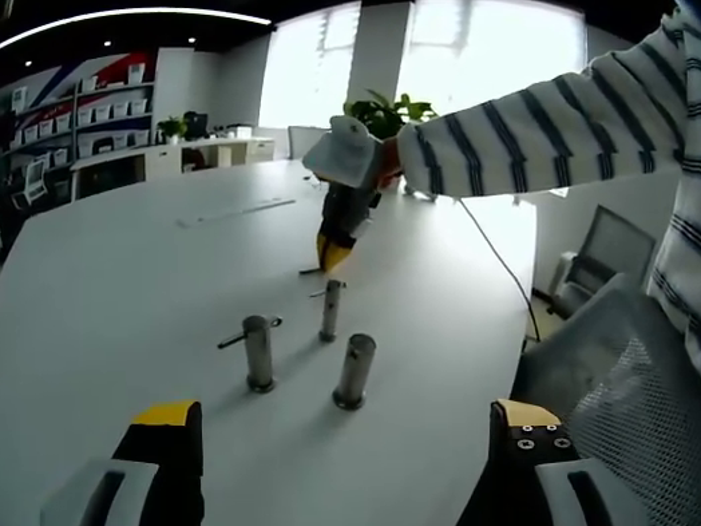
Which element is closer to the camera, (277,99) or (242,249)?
(242,249)

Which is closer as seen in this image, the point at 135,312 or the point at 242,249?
the point at 135,312

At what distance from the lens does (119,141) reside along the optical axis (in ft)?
10.44

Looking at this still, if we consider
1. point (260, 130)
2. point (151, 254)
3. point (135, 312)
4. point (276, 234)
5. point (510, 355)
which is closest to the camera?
point (135, 312)

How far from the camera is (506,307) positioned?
1.255ft

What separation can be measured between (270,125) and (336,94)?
1282 millimetres

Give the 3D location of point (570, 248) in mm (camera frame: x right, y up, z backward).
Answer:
(1881, 163, -1891)

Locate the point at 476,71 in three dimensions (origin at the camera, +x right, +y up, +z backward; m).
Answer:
(1.163, 1.776, -1.983)

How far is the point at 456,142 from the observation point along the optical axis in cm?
27.5

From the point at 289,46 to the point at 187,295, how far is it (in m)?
4.35

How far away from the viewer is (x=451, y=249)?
21.74 inches

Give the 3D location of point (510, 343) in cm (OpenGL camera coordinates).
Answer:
(20.2, -9.7, -30.6)

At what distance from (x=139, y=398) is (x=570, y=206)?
8.772ft

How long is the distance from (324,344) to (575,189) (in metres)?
2.51

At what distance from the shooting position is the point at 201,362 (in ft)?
0.71

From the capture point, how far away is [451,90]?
219.4cm

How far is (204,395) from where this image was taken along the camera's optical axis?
7.42 inches

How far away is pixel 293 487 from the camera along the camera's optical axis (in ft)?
0.45

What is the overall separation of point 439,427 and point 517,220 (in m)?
1.05

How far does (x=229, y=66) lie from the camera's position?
3974mm

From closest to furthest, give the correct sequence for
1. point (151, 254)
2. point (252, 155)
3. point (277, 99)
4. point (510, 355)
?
1. point (510, 355)
2. point (151, 254)
3. point (252, 155)
4. point (277, 99)

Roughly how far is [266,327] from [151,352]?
0.456 feet
